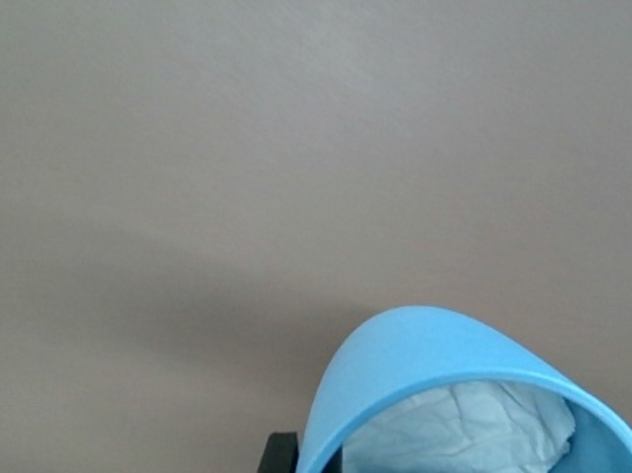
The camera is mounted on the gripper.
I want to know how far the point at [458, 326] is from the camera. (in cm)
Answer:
18.2 centimeters
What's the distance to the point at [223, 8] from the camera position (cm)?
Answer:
30.1 centimeters
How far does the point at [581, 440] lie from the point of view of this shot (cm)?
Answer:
16.6 centimeters
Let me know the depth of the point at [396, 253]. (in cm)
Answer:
31.4 centimeters
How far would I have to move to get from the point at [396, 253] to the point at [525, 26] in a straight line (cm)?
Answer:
13.0 centimeters
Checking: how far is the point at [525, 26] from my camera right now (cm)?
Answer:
30.2 centimeters
